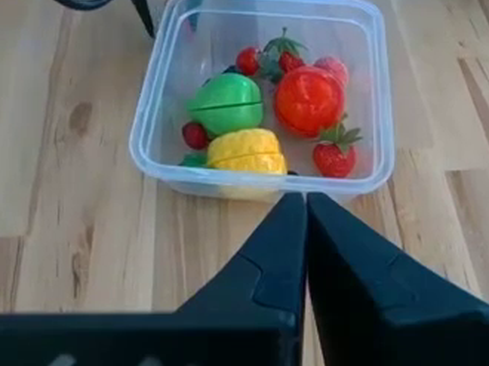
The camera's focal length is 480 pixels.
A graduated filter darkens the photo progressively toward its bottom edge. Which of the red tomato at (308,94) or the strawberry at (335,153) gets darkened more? the strawberry
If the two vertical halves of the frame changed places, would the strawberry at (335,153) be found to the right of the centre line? no
